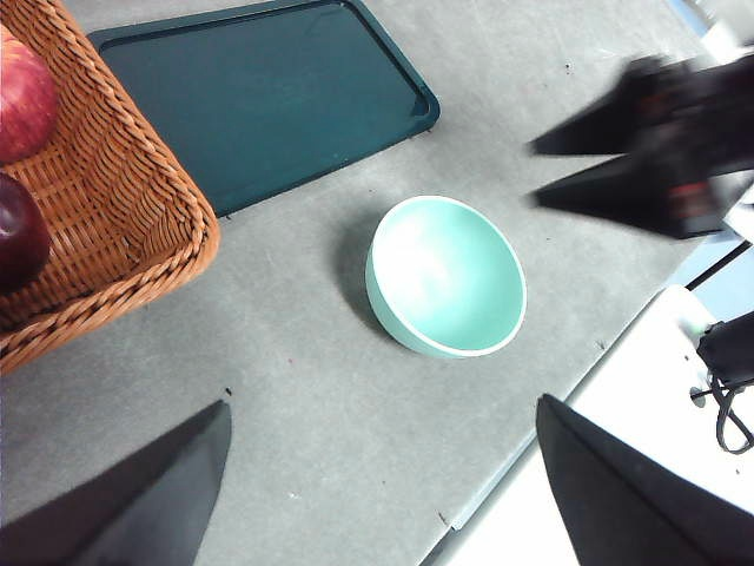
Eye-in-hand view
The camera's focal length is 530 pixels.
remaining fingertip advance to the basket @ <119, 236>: 0.210 m
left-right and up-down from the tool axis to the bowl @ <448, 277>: 0.050 m right, 0.076 m down
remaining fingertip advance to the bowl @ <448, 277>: 0.303 m
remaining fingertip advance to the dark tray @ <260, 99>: 0.343 m
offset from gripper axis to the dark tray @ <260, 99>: 0.100 m left, 0.059 m up
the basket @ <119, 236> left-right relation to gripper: Left
